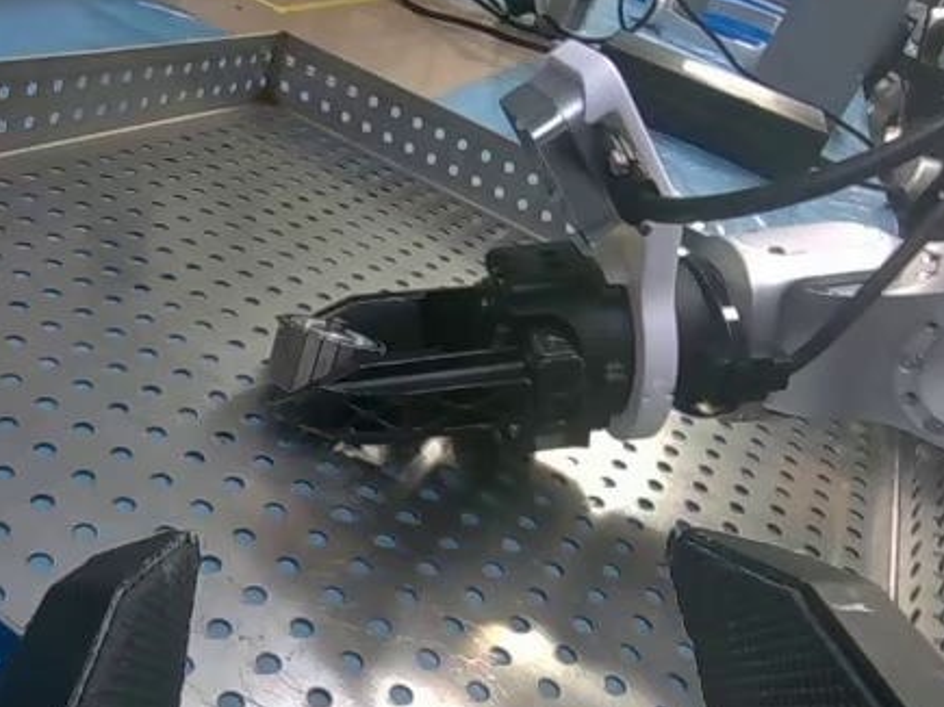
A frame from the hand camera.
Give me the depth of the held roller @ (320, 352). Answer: around 10.3 in
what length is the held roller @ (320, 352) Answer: around 1.5 in
